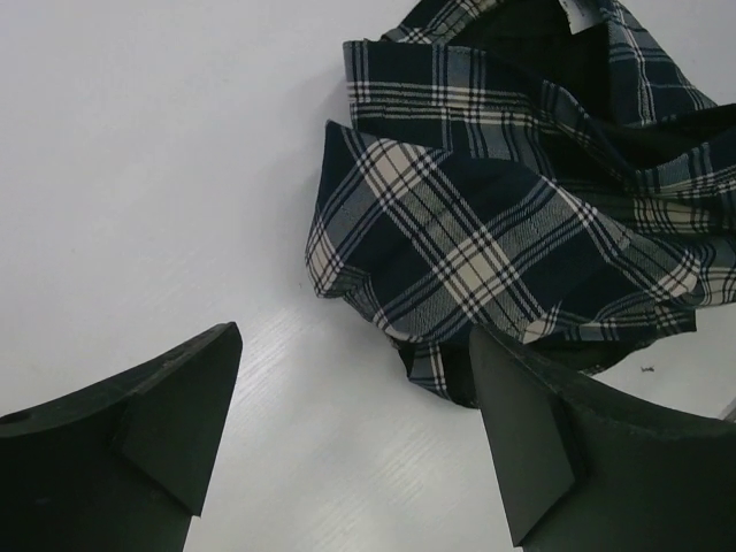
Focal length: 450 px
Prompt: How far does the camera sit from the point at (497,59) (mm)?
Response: Its depth is about 303 mm.

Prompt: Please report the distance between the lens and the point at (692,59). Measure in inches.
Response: The camera is 16.4 in from the point at (692,59).

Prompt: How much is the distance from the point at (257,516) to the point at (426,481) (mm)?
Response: Around 132 mm.

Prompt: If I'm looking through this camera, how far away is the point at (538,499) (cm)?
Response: I'd estimate 9.2 cm.

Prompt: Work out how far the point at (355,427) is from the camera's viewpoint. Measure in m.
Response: The camera is 0.353 m from the point at (355,427).

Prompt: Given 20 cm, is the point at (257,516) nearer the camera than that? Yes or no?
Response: no

